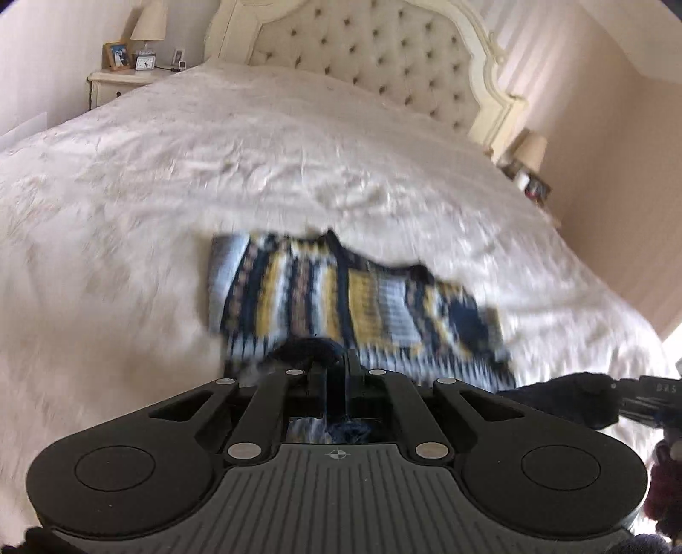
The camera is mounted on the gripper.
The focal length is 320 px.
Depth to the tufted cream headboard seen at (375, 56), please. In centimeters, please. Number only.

131.5

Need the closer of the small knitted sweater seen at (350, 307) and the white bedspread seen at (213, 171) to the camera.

small knitted sweater

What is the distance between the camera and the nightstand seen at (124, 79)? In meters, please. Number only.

1.037

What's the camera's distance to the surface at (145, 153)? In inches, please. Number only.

18.7

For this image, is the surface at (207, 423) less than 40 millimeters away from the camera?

no

